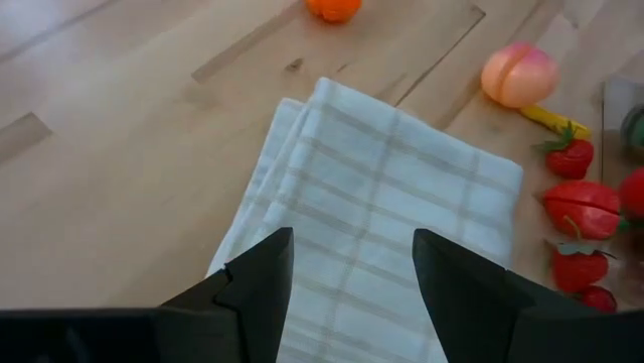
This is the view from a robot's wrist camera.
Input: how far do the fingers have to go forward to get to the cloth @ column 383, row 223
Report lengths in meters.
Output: 0.093 meters
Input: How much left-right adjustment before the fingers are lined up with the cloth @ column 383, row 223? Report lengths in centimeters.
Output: right 2.7 centimeters
